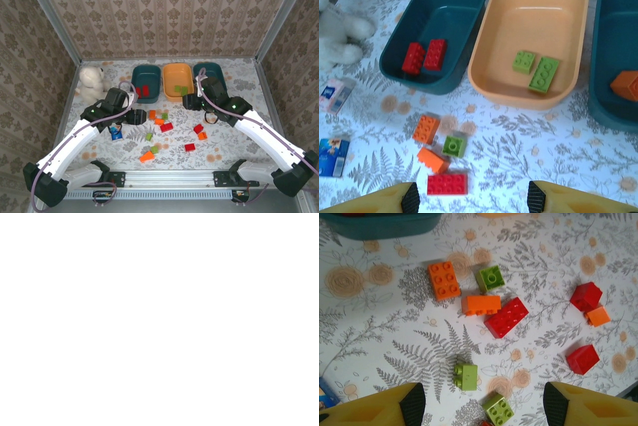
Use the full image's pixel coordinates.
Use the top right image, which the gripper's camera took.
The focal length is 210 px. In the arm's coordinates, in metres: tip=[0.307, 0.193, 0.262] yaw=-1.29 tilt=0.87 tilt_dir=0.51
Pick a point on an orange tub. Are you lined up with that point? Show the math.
Orange tub: at (533, 28)
Going straight down, the gripper lands at: (515, 196)
Gap right in the picture ~ 0.067 m
Gap up in the picture ~ 0.302 m
Picture right, in the arm's axes = (cos(yaw), sin(yaw)) = (cos(-1.29), sin(-1.29)) = (0.277, -0.961)
Picture up, in the arm's axes = (-sin(yaw), cos(yaw)) = (0.961, 0.277)
Move = gap right * picture right + gap up * picture up = 0.067 * (0.277, -0.961) + 0.302 * (0.961, 0.277) = (0.309, 0.019) m
New position = tip + move = (0.307, 0.193) + (0.309, 0.019) = (0.616, 0.212) m
Distance to move = sqrt(0.309**2 + 0.019**2) = 0.310 m
Lined up (within 0.02 m)? 0.310 >= 0.02, so no
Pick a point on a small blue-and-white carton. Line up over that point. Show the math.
Small blue-and-white carton: at (330, 157)
Going straight down, the gripper lands at: (515, 196)
Gap right in the picture ~ -0.342 m
Gap up in the picture ~ 0.077 m
Picture right, in the arm's axes = (cos(yaw), sin(yaw)) = (cos(-1.29), sin(-1.29)) = (0.277, -0.961)
Picture up, in the arm's axes = (-sin(yaw), cos(yaw)) = (0.961, 0.277)
Move = gap right * picture right + gap up * picture up = -0.342 * (0.277, -0.961) + 0.077 * (0.961, 0.277) = (-0.021, 0.350) m
New position = tip + move = (0.307, 0.193) + (-0.021, 0.350) = (0.286, 0.543) m
Distance to move = sqrt((-0.021)**2 + 0.350**2) = 0.351 m
Lined up to begin with (within 0.02 m)? 0.351 >= 0.02, so no
